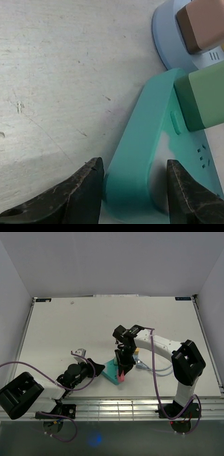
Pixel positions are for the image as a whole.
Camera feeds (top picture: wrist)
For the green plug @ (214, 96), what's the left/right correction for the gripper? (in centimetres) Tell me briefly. 5.3 cm to the right.
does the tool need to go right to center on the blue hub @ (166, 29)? yep
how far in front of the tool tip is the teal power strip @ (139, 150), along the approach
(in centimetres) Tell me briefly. 0.8 cm in the pointing direction.
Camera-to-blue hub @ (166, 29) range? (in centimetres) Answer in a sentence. I'd say 23.9 cm.
